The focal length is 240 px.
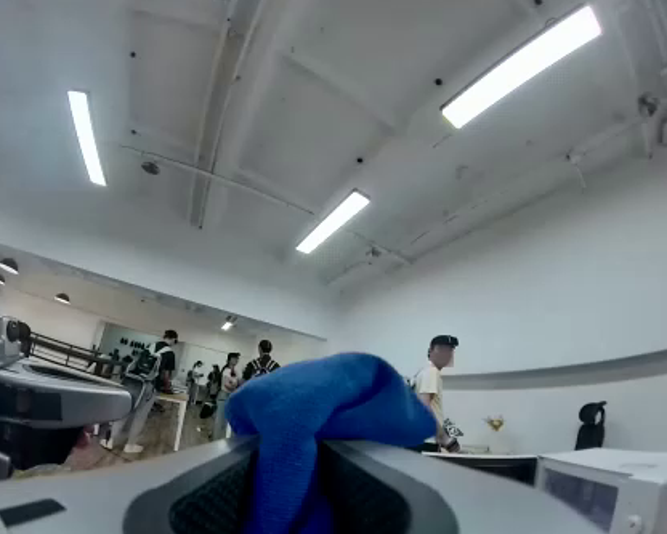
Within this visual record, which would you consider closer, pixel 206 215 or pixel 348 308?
pixel 206 215

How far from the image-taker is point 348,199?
232.3cm

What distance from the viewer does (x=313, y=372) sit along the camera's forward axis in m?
0.10

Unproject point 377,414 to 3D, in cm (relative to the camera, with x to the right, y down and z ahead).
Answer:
(2.2, 6.5, 9.6)

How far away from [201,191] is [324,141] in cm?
179.1

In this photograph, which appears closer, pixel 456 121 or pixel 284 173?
pixel 456 121

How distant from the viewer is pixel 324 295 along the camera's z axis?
4459 millimetres

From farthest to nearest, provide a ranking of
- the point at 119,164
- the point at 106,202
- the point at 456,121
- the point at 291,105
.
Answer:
the point at 106,202
the point at 119,164
the point at 291,105
the point at 456,121

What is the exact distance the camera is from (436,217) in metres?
2.87

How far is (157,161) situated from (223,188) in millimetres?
938

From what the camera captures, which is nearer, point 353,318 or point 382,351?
point 382,351

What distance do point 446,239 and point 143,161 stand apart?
396.9 centimetres

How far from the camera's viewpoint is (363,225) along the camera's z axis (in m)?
3.31

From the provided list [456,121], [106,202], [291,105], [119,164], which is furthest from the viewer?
[106,202]

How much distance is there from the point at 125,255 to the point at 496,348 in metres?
4.86

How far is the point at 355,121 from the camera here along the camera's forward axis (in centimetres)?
224.5

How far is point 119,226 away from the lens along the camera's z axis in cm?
292.9

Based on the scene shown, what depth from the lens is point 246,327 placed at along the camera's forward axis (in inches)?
200.66

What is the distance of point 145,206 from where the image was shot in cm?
320.7

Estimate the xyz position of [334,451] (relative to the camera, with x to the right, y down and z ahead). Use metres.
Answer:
(0.003, 0.070, 0.077)

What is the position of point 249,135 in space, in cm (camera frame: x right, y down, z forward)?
(-83.2, -142.0, 238.8)

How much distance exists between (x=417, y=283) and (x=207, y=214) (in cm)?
315.6

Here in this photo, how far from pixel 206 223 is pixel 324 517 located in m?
4.09
